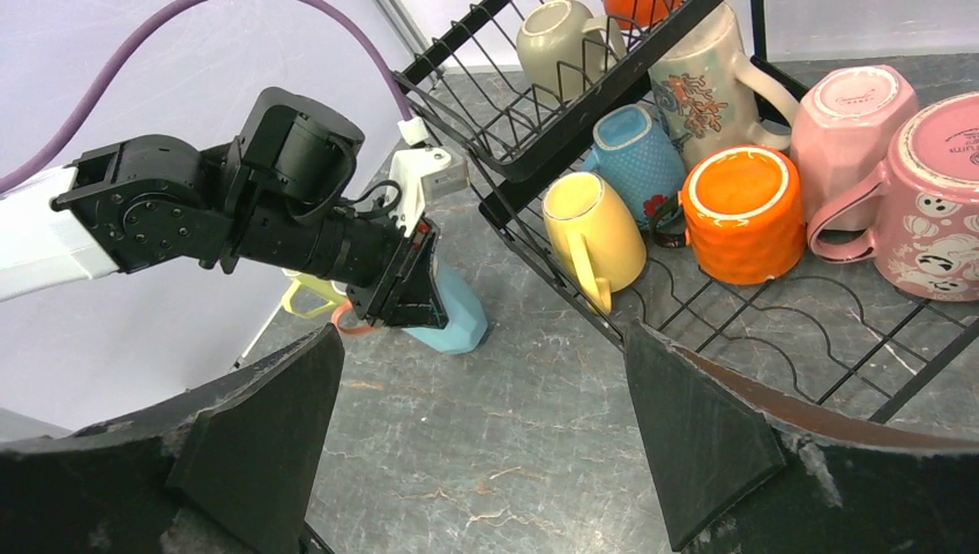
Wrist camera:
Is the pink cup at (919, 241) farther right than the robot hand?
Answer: yes
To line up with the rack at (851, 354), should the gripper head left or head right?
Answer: right
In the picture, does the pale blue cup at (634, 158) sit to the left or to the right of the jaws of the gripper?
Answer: right
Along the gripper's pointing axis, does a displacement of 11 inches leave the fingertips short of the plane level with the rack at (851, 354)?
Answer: no
